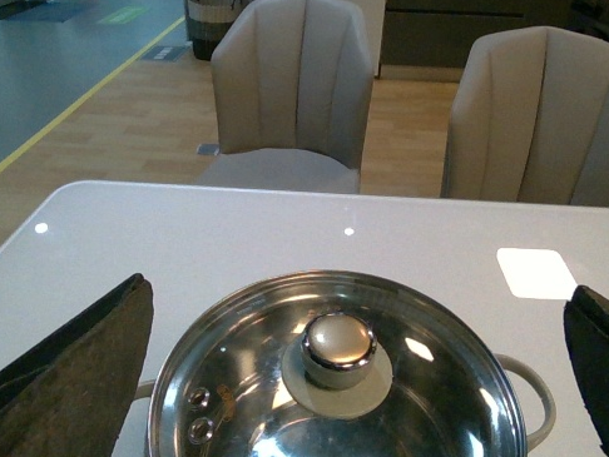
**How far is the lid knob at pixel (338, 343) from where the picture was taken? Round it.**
I'd estimate 30 cm.

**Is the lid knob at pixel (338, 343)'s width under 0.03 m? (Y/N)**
N.

